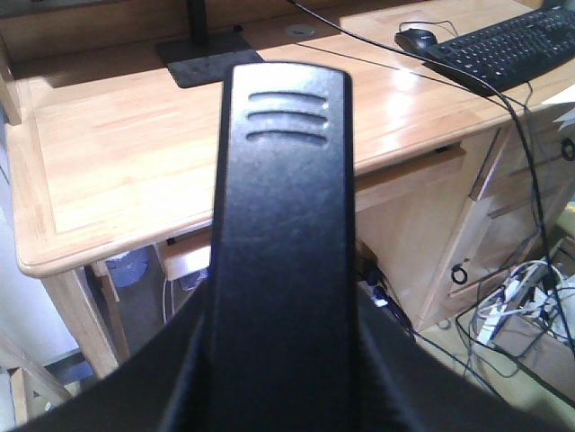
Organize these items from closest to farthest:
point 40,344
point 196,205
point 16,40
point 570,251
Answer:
1. point 196,205
2. point 16,40
3. point 40,344
4. point 570,251

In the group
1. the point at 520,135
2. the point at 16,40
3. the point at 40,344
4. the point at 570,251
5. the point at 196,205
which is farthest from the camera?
the point at 570,251

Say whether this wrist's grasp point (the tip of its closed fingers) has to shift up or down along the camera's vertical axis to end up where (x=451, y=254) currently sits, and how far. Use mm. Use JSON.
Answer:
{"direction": "down", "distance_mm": 107}

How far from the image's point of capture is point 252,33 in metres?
0.954

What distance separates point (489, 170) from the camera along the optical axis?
2.839 ft

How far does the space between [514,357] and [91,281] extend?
113.3 centimetres

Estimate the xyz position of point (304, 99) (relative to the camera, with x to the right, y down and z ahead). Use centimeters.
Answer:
(0.7, -2.4, 10.9)

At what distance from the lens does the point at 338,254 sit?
9.6 cm

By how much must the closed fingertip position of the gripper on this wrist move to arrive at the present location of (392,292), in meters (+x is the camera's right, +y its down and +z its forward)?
(0.345, 0.257, 1.201)

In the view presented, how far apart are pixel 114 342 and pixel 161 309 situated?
2.087 ft

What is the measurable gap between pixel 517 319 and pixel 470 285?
5.61 inches

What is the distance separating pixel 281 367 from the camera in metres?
0.087

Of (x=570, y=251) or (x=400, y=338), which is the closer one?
(x=400, y=338)

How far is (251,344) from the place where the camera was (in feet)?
0.288

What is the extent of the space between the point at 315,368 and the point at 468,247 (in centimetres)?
106.9

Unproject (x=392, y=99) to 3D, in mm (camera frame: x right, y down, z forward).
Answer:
(198, -164, 757)

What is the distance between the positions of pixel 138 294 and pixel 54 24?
0.804 metres

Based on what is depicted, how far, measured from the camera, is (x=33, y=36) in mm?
825

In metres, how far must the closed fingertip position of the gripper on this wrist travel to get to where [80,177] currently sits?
0.540

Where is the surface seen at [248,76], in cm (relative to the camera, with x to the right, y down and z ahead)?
(-0.7, -3.0, 11.0)

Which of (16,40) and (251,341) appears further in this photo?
(16,40)

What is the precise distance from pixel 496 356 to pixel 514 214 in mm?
439

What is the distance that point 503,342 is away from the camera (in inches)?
48.32

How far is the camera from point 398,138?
26.52 inches

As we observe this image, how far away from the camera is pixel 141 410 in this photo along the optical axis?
0.206 feet

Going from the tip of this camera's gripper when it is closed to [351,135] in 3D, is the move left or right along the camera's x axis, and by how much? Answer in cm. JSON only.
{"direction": "right", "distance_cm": 1.8}

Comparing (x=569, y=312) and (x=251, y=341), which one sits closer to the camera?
(x=251, y=341)
